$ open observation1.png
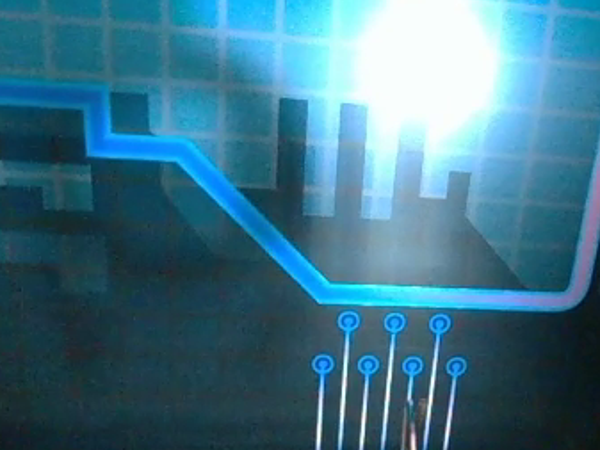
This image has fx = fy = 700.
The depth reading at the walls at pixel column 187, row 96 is 498 millimetres.
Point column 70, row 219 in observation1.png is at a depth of 525 millimetres.
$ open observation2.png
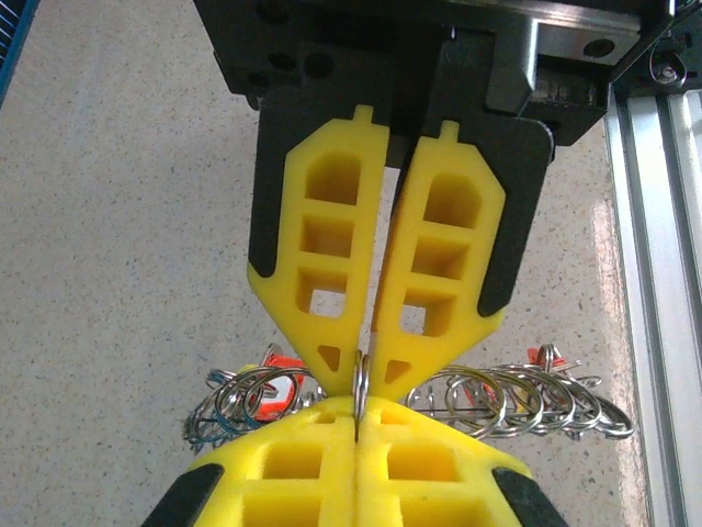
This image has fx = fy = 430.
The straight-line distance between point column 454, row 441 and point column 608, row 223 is 331 millimetres.
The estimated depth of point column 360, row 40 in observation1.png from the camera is 483 millimetres.
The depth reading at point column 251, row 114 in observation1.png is 500 millimetres.
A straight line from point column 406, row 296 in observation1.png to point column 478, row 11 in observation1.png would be 217 millimetres long.
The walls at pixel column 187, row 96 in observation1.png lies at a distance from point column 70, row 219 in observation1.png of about 124 millimetres.
